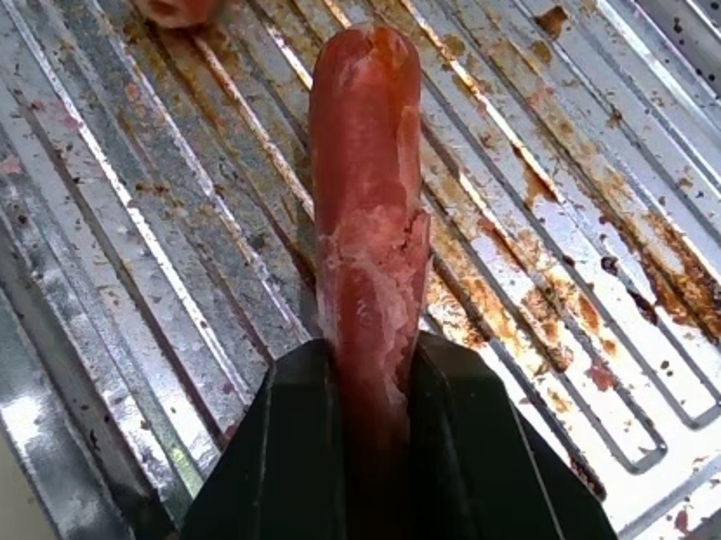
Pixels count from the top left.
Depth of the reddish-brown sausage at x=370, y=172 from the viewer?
Roughly 0.096 meters

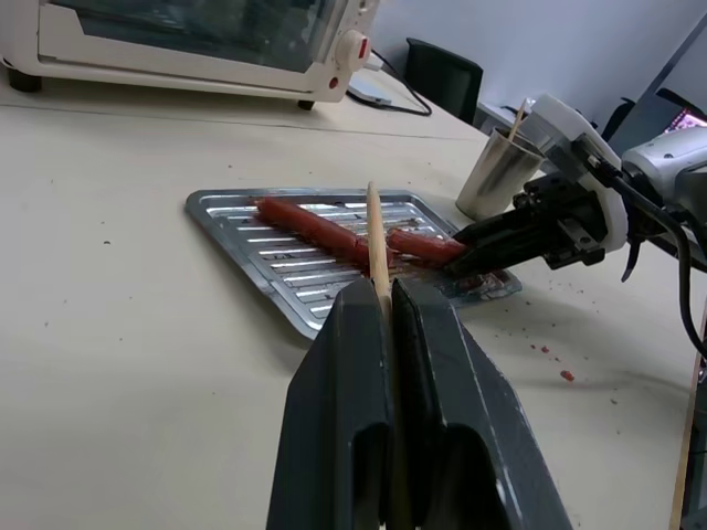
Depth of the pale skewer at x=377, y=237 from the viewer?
Roughly 0.131 meters

